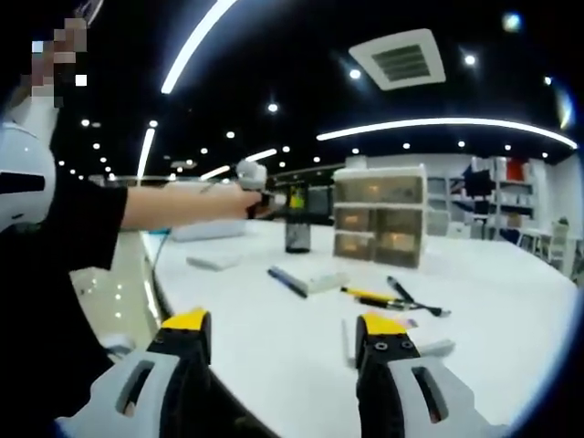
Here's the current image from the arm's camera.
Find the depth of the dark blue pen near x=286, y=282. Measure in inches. 13.0 inches.
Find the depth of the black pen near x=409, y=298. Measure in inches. 8.8 inches.
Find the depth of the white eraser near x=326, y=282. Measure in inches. 12.0 inches.
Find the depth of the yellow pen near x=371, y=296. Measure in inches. 9.9 inches.
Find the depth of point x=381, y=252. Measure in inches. 15.7 inches.
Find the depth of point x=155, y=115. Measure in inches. 106.6 inches.
